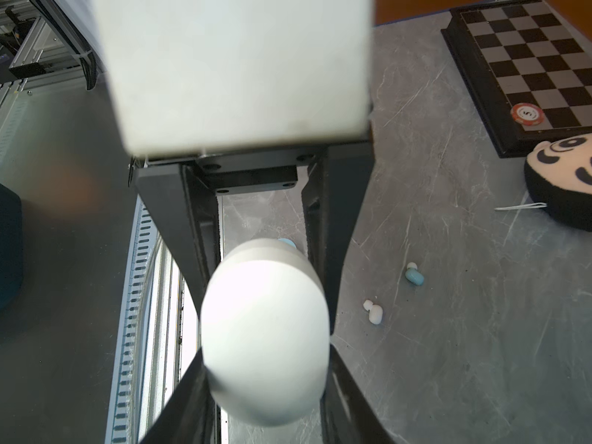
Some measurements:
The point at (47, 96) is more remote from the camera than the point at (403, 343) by 22.0cm.
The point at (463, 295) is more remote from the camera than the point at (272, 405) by 26.0cm.
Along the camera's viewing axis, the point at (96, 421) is 28.5cm out.
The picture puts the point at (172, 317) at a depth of 33.3cm.
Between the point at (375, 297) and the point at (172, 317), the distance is 27.6cm.
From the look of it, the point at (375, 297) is 34.1cm from the camera.
